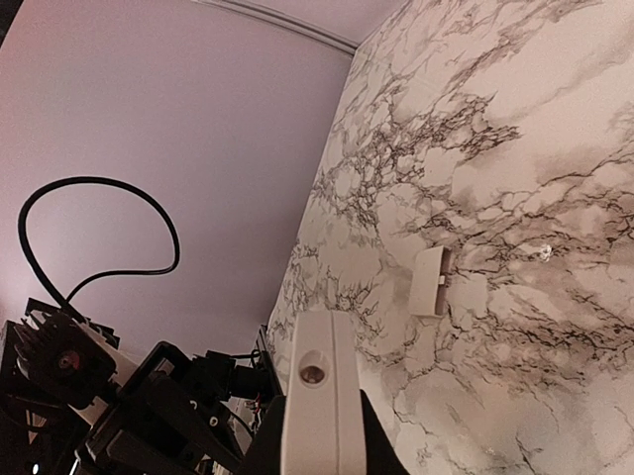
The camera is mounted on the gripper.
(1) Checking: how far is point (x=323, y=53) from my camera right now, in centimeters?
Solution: It's 77.3 centimeters away.
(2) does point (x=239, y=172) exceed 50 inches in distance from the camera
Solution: Nope
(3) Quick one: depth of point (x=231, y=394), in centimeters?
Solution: Close to 56.6 centimeters.
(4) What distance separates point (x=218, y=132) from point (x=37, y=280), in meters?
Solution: Best guess: 0.583 meters.
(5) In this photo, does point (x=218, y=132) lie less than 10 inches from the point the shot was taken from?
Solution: Nope
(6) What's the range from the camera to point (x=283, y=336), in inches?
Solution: Somewhere near 24.0 inches.
